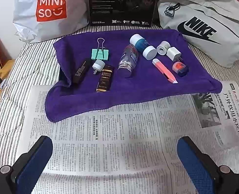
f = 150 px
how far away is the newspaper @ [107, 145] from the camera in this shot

25.3 cm

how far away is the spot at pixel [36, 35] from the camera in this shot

38.0 cm

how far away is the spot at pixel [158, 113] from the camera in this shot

29.3 cm

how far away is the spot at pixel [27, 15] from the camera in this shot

32.0 cm

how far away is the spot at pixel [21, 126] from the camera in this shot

25.8 cm

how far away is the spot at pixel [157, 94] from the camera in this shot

29.5 cm

